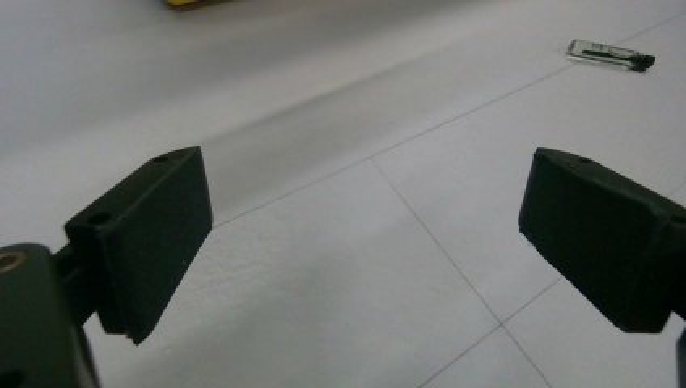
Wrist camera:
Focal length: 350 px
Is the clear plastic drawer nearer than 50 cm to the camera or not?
Can't see any clear plastic drawer
